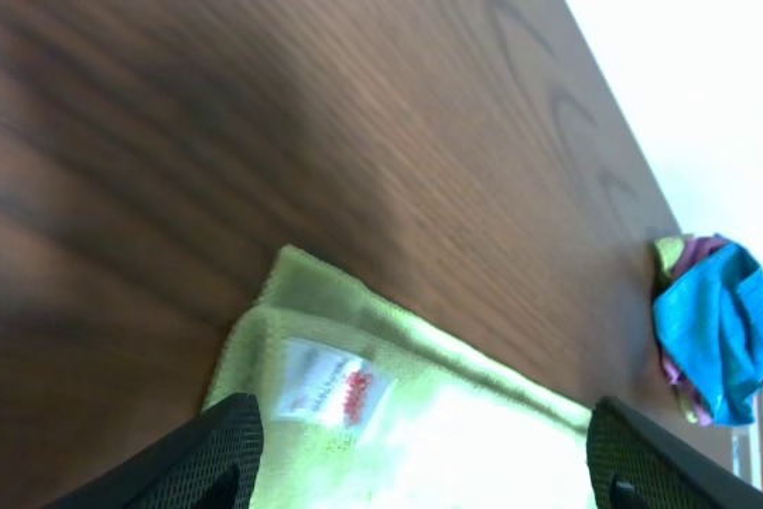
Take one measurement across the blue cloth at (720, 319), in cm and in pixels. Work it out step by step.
True span ≈ 12.6 cm
Edge pixels: (688, 272), (762, 379)
Span in pixels = √((762 - 688)² + (379 - 272)²) = 130 px
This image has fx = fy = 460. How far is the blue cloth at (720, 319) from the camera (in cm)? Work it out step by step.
Distance = focal length · true span / span in pixels = 460 · 12.6 / 130 = 44.6 cm
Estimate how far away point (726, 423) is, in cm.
47.8
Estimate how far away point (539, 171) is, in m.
0.31
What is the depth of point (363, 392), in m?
0.17
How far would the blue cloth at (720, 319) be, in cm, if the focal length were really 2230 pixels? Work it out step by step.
Distance = focal length · true span / span in pixels = 2230 · 12.6 / 130 = 216.1 cm
